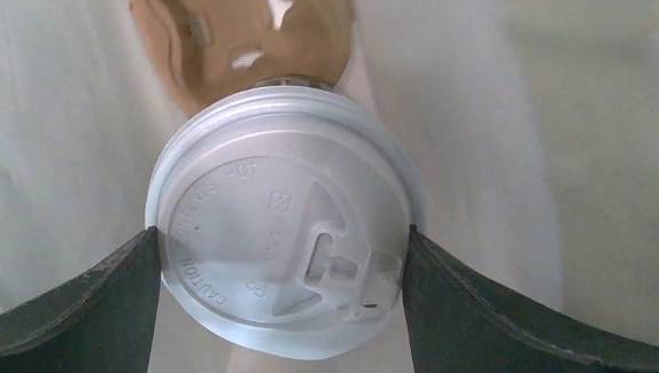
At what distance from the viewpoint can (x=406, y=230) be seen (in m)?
0.145

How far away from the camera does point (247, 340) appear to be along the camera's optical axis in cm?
16.0

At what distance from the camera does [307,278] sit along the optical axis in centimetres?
15.0

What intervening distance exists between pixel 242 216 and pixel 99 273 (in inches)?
1.86

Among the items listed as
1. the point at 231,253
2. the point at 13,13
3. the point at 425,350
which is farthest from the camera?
the point at 13,13

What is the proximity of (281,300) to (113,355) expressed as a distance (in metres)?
0.063

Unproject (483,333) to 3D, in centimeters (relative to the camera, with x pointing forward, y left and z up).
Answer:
(9.0, -2.7, -2.6)

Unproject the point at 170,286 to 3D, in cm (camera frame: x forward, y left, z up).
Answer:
(15.1, 5.0, -3.1)

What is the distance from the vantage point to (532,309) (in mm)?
93

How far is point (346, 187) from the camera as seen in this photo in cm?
13.9

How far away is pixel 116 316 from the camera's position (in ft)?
0.330

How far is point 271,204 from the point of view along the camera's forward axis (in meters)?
0.142

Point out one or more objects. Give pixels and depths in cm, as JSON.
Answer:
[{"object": "takeout coffee", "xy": [279, 211], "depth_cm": 14.2}, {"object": "brown pulp cup carrier", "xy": [239, 2], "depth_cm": 21.5}]

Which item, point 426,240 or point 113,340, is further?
point 426,240

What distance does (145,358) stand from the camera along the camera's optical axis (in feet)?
0.405

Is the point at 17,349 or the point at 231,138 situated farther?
the point at 231,138

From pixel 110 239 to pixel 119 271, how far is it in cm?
20.1
